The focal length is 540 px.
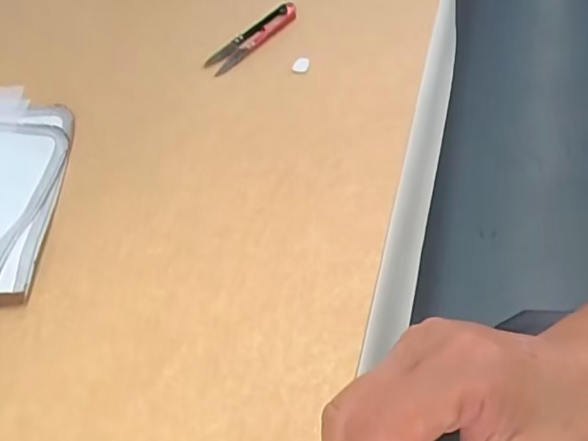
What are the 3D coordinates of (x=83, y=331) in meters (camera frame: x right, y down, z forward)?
(-0.139, 0.073, 0.354)

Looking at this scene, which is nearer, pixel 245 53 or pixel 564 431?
pixel 564 431

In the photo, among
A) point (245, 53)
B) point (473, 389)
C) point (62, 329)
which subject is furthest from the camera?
point (245, 53)

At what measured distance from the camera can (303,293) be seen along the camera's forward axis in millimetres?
360

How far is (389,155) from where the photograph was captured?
41.4 centimetres

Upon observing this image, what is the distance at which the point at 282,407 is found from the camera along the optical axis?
1.044 ft

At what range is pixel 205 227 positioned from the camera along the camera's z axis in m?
0.392

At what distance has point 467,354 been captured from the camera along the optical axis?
0.183 meters

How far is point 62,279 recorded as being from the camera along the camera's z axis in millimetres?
377

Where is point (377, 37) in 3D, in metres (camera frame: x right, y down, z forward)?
(0.114, -0.249, 0.735)

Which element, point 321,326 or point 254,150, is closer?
point 321,326

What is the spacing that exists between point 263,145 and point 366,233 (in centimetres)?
11.4

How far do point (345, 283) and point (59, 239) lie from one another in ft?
0.694

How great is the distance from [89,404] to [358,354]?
0.166 metres

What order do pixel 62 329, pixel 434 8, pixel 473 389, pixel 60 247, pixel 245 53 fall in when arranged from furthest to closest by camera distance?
pixel 434 8, pixel 245 53, pixel 60 247, pixel 62 329, pixel 473 389

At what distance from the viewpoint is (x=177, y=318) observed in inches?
14.02

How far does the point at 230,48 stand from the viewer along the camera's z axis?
1.601ft

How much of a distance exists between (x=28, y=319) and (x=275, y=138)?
0.727ft

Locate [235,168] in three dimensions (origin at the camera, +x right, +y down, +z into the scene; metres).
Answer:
(-0.046, -0.041, 0.419)

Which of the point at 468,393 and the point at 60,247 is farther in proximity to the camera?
the point at 60,247

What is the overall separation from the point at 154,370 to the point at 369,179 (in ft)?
0.660

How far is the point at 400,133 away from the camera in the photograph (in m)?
0.436

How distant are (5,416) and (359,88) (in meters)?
0.352
